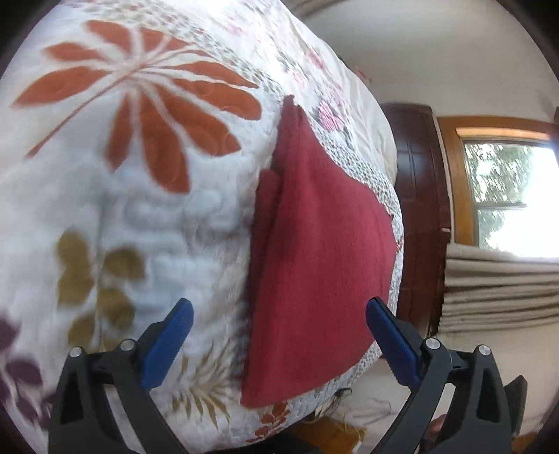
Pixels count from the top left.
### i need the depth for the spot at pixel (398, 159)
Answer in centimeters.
Estimated at 120.3 cm.

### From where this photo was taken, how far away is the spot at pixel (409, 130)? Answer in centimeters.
About 118.2 cm from the camera.

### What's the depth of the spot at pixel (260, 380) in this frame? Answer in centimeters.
Around 14.1 cm.

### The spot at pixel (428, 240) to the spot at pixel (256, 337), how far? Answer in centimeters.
Best guess: 128.1 cm.

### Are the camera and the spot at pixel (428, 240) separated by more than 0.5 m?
Yes

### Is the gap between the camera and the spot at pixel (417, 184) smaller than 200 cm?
Yes

